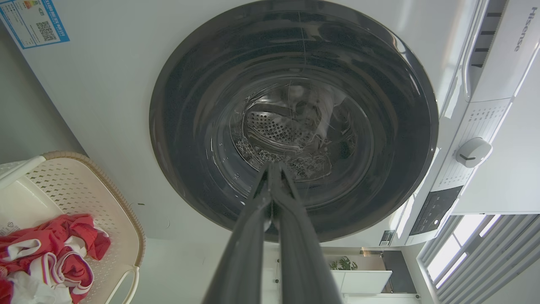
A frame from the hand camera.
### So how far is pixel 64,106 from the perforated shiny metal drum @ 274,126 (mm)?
The Euclidean distance from pixel 64,106 to the perforated shiny metal drum @ 274,126 measures 409 millimeters.

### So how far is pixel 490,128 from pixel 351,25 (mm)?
The Euclidean distance from pixel 490,128 to pixel 351,25 measures 308 millimeters.

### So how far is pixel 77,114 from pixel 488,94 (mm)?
The Euclidean distance from pixel 77,114 to pixel 488,94 measures 723 millimeters.

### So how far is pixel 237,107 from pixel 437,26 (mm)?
The Euclidean distance from pixel 237,107 to pixel 437,26 measures 318 millimeters.

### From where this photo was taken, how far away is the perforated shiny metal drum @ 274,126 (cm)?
The z-distance from the camera to the perforated shiny metal drum @ 274,126 is 42.6 centimeters.

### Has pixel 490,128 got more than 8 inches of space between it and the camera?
Yes.

